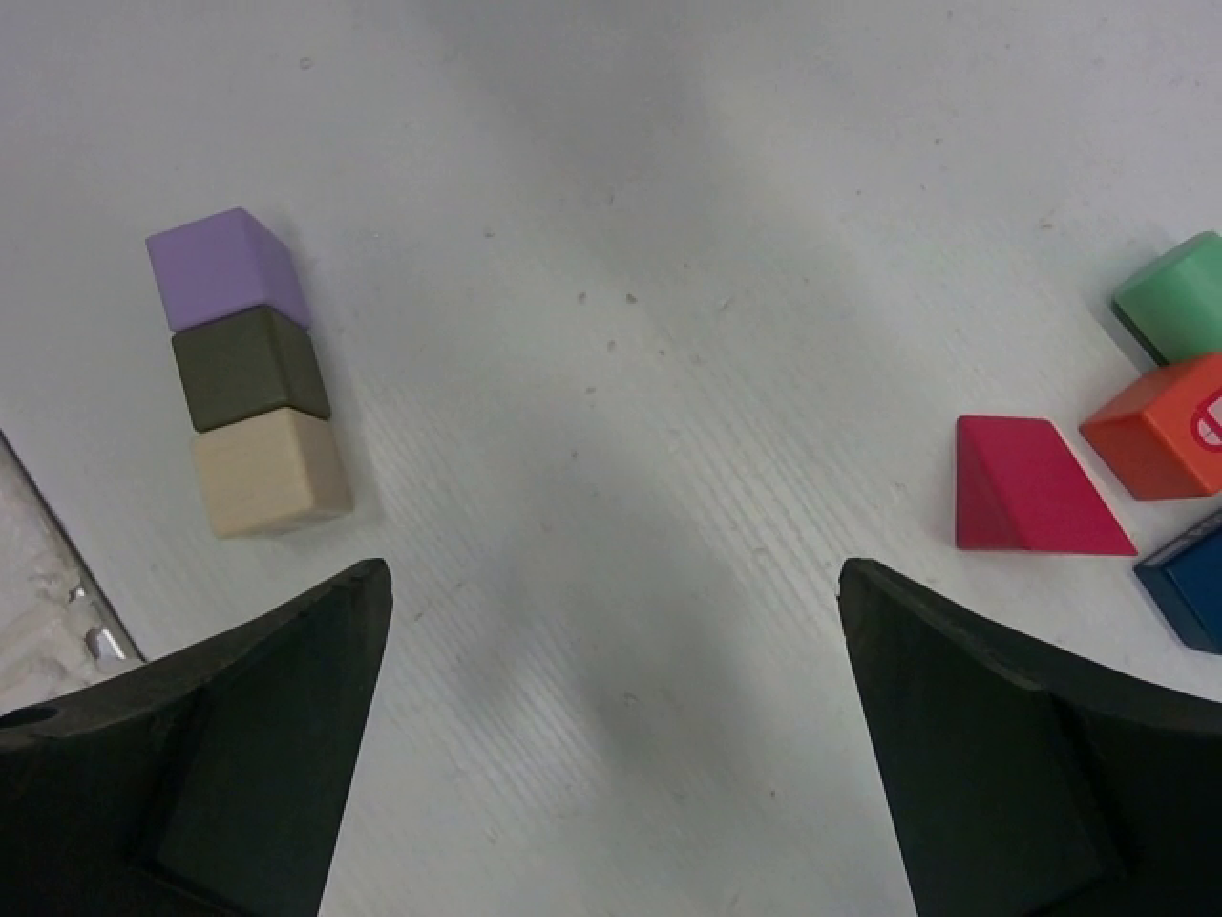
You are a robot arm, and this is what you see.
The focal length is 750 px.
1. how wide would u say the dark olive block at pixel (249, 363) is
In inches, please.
1.5 in
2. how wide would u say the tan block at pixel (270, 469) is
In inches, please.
1.5 in
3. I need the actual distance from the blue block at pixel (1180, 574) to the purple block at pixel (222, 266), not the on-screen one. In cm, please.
28.4 cm
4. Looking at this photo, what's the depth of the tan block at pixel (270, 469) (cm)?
20.2 cm
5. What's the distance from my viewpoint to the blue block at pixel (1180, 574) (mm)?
211 mm
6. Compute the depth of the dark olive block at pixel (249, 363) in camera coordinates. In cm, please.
20.5 cm
